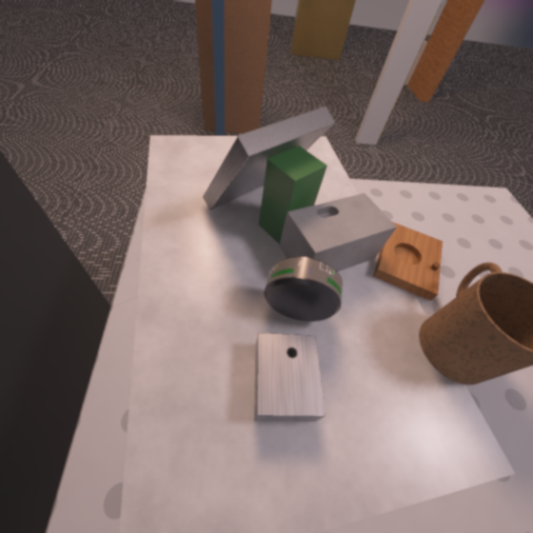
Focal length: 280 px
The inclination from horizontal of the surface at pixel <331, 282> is 32 degrees.
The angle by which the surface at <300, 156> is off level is 0 degrees.
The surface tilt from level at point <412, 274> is 0 degrees.
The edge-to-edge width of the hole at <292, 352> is 11 millimetres.
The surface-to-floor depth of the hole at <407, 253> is 10 millimetres.
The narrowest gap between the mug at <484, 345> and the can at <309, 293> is 113 millimetres.
